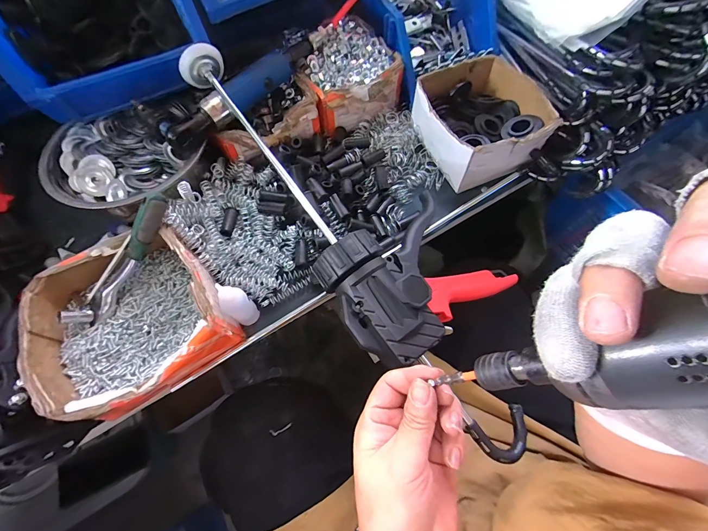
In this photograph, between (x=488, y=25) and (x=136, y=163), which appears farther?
(x=488, y=25)

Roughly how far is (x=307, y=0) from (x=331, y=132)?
0.770 ft

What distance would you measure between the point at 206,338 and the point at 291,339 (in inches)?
19.81

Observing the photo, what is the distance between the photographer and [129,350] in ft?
1.025

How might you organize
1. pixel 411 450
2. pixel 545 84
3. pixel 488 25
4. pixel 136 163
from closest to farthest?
1. pixel 411 450
2. pixel 136 163
3. pixel 545 84
4. pixel 488 25

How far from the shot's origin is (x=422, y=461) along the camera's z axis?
201mm

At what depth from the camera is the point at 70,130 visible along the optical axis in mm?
390

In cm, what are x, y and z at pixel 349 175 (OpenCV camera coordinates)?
(-0.6, -11.4, 40.0)

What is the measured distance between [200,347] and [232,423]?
0.554 feet

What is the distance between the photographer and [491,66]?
0.435 meters

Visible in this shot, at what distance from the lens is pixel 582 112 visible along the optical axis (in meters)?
0.368

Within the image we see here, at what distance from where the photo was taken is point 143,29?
372 millimetres

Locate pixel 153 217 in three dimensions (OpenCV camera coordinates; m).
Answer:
(-0.196, -0.046, 0.308)

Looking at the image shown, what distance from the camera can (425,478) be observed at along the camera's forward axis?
19.8 centimetres

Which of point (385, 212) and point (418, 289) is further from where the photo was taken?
point (385, 212)

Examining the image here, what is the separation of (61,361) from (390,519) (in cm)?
32.0

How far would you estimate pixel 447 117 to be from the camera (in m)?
0.434

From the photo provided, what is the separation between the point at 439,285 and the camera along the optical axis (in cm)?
32.4

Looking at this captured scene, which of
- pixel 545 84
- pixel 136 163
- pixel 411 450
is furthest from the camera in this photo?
pixel 545 84

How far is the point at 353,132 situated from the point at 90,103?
31.2 cm

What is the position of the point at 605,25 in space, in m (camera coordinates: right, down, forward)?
(0.263, -0.251, 0.330)

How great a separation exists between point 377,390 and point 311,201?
0.768 ft

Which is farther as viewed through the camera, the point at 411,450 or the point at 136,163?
the point at 136,163
